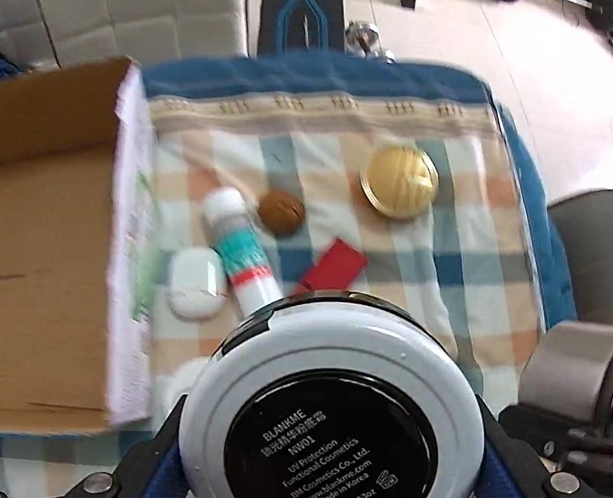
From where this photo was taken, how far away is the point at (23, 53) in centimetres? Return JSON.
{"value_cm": 71.3}
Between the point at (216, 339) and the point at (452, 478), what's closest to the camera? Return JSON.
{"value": "point at (452, 478)"}
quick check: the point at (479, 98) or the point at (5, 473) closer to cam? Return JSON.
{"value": "point at (5, 473)"}
